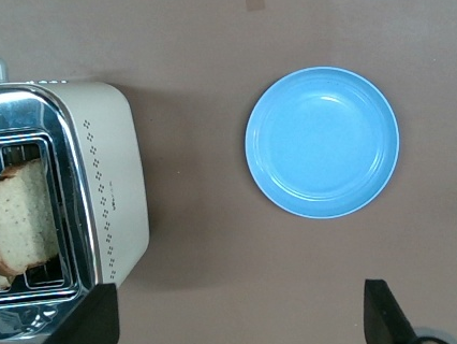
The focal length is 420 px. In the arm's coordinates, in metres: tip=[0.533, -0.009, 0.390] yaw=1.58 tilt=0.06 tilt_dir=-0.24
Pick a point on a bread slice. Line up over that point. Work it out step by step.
Bread slice: at (15, 224)
Going straight down, the gripper lands at: (267, 137)
Error right in the image ≈ -0.222 m
Error up in the image ≈ -0.045 m
Image right, in the arm's axes = (cos(yaw), sin(yaw)) = (cos(1.58), sin(1.58)) = (-0.009, 1.000)
Image up, in the arm's axes = (-sin(yaw), cos(yaw)) = (-1.000, -0.009)
Move = error right × image right + error up × image up = -0.222 × (-0.009, 1.000) + (-0.045) × (-1.000, -0.009) = (0.047, -0.222) m
New position = tip + move = (0.533, -0.009) + (0.047, -0.222) = (0.580, -0.231) m
Length of the move = √(0.047² + (-0.222)²) = 0.227 m
Lined up already (within 0.02 m)? 0.227 ≥ 0.02, so no
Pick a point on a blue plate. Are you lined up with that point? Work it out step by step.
Blue plate: at (323, 127)
Going straight down, the gripper lands at: (267, 137)
Error right in the image ≈ 0.075 m
Error up in the image ≈ 0.011 m
Image right, in the arm's axes = (cos(yaw), sin(yaw)) = (cos(1.58), sin(1.58)) = (-0.009, 1.000)
Image up, in the arm's axes = (-sin(yaw), cos(yaw)) = (-1.000, -0.009)
Move = error right × image right + error up × image up = 0.075 × (-0.009, 1.000) + 0.011 × (-1.000, -0.009) = (-0.012, 0.075) m
New position = tip + move = (0.533, -0.009) + (-0.012, 0.075) = (0.521, 0.066) m
Length of the move = √((-0.012)² + 0.075²) = 0.076 m
Lined up (within 0.02 m)? 0.076 ≥ 0.02, so no
